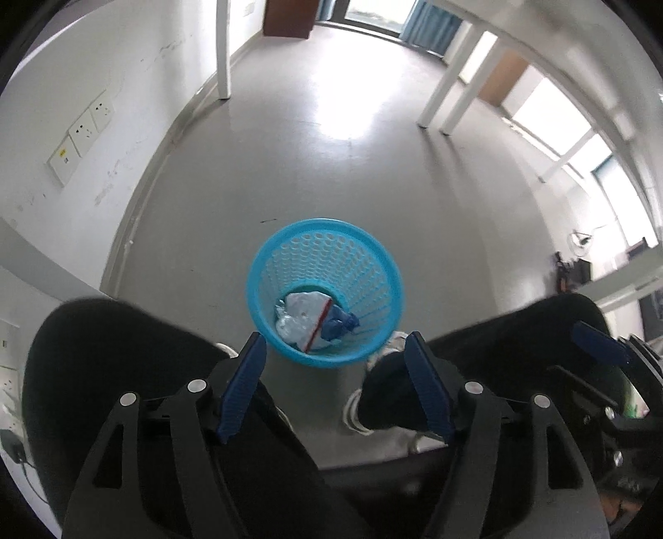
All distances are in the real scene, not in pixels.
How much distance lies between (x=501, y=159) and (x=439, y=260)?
112.7 cm

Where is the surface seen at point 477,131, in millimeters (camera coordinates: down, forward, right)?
(-995, 1354, 985)

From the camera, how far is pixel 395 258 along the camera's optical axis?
78.2cm

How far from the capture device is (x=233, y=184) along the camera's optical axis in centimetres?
75.9

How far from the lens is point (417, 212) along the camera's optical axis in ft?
2.890

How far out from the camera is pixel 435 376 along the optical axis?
0.081 m

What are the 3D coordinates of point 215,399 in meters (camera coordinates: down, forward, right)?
(0.041, 0.070, -0.040)

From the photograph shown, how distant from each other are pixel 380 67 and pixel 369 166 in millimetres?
1308

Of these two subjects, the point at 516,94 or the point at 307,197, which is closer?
the point at 307,197

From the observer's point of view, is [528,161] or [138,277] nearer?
[138,277]

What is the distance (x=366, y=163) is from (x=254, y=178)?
43.3cm

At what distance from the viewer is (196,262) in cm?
63.9

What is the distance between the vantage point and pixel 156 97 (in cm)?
53.3

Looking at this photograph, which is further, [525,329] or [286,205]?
[286,205]

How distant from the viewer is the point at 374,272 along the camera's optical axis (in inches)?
20.27

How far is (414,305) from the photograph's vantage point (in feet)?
2.405

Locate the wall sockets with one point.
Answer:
(81, 135)

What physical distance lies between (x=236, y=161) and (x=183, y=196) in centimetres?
22.7
